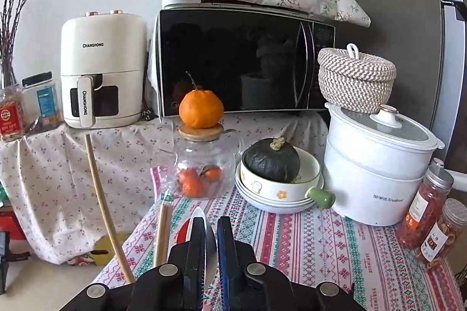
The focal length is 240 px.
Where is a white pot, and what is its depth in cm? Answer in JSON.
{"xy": [386, 142], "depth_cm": 27.6}
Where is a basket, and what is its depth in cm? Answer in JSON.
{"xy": [354, 80], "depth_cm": 34.2}
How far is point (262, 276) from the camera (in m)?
0.07
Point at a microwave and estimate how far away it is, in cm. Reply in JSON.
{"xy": [252, 54], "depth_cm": 49.0}
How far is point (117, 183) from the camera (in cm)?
59.7
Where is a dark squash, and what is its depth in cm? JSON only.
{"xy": [273, 159], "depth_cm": 38.5}
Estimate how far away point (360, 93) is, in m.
0.35
